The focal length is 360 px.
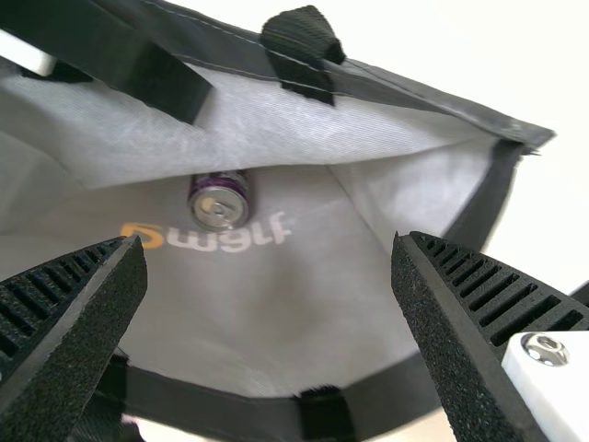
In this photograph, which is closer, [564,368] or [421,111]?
[564,368]

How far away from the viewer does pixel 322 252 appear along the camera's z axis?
0.297 meters

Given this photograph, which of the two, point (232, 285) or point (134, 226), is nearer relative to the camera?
point (232, 285)

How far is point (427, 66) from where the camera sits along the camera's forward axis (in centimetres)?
34.7

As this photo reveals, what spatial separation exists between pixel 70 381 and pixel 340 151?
0.142m

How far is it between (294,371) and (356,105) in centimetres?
15.0

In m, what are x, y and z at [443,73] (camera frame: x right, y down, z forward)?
(0.140, -0.140, 0.340)

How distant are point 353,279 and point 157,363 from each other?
0.140 meters

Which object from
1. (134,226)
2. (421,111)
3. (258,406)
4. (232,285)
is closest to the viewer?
(421,111)

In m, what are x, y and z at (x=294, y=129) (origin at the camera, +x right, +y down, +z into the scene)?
(-0.001, -0.045, 0.181)

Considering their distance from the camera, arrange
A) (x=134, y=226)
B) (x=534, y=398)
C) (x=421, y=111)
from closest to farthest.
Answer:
(x=534, y=398) < (x=421, y=111) < (x=134, y=226)

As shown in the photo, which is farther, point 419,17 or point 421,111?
point 419,17

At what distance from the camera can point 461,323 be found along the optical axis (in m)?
0.074

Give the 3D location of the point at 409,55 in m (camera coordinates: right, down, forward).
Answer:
(0.113, -0.163, 0.356)

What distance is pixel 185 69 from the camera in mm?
158

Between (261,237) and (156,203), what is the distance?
113 mm

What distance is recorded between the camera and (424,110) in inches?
5.69

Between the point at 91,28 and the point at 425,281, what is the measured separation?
136mm

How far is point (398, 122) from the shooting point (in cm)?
16.1

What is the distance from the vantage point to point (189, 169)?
0.203 metres

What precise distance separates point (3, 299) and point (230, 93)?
13.1 cm

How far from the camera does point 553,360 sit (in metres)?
0.059

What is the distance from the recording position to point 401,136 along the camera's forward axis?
16.5 centimetres
